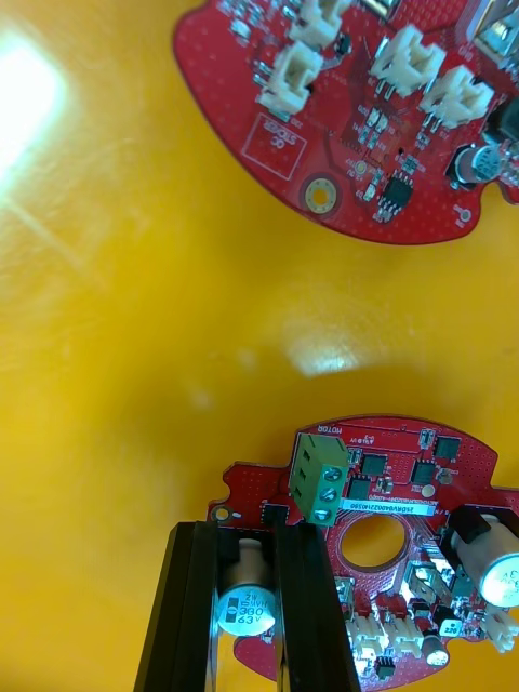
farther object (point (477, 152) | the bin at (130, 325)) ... the bin at (130, 325)
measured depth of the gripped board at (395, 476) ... 11.1 centimetres
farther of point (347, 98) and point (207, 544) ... point (207, 544)
